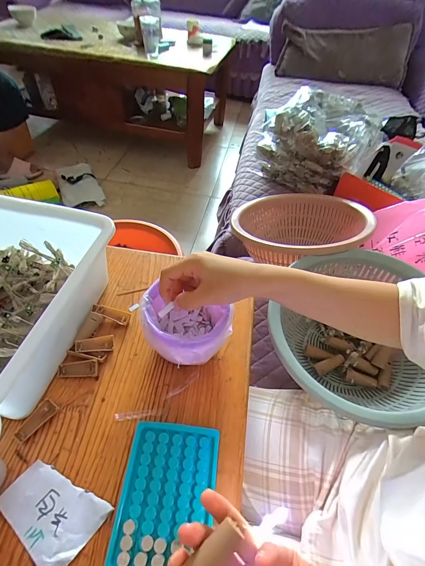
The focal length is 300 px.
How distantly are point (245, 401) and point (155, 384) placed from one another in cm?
12.0

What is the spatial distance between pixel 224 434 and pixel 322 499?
0.132 m

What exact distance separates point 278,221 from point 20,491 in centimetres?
69.6

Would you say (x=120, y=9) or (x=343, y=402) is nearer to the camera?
(x=343, y=402)

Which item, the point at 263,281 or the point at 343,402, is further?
the point at 343,402

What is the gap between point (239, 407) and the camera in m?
0.389

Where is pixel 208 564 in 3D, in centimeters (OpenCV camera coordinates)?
(-0.3, 17.9, 19.2)

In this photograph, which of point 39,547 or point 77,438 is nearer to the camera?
point 39,547

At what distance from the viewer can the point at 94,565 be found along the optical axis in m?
0.286

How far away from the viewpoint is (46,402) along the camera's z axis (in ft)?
1.213

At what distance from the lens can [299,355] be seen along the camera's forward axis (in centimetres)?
52.6

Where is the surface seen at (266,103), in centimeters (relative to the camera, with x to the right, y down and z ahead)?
(22.4, -74.1, 124.8)

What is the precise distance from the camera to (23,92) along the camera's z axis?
168.5 cm

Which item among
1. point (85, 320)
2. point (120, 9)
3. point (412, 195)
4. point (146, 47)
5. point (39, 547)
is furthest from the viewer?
point (120, 9)

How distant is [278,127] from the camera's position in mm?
735

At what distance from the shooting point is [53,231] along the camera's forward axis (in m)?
0.458

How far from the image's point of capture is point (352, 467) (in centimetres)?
34.9

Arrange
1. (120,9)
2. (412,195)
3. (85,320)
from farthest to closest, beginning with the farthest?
(120,9), (412,195), (85,320)

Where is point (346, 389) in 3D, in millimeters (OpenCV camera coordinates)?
(219, 174, 494)

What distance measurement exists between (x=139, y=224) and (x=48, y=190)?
0.728 m

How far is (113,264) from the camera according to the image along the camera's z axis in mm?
525

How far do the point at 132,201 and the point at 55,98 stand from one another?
70.5 centimetres

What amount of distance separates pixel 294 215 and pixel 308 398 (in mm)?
462
